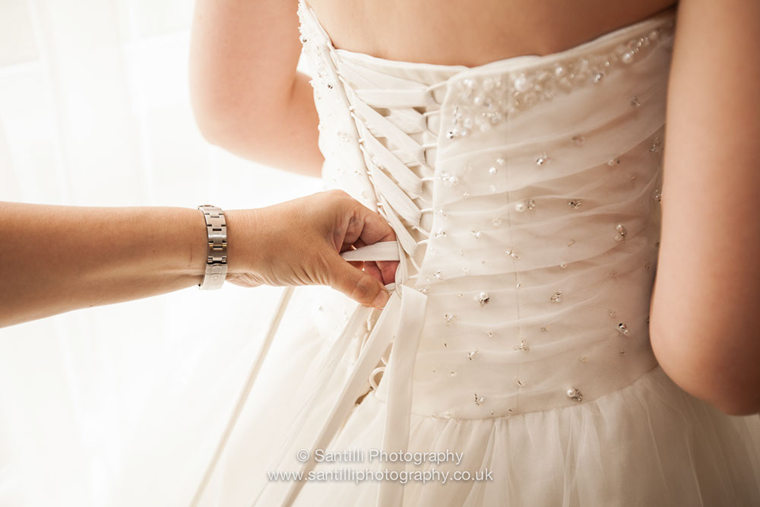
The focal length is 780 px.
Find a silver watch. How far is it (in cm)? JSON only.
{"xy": [215, 247], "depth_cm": 50.0}
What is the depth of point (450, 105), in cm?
46.1
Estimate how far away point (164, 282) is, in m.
0.513
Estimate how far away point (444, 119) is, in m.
0.465
